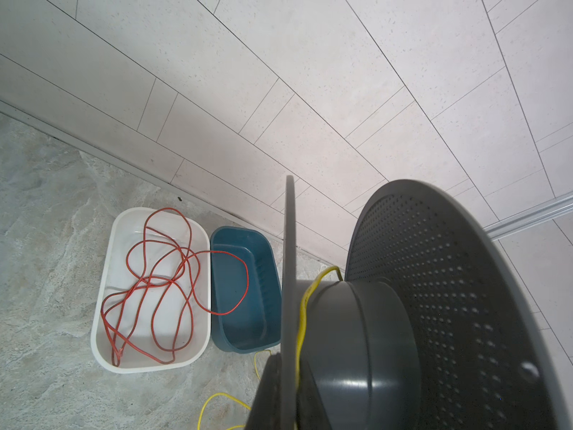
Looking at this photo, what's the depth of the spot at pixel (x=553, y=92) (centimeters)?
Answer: I'd estimate 44.4 centimeters.
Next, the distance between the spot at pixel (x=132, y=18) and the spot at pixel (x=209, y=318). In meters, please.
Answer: Just about 0.440 meters.
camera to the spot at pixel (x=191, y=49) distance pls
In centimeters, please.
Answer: Depth: 38.6 centimeters.
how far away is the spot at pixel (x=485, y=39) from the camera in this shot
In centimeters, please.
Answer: Looks like 38.5 centimeters.
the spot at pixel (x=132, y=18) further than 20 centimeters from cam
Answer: Yep.
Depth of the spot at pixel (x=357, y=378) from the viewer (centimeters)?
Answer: Looks like 10.4 centimeters.
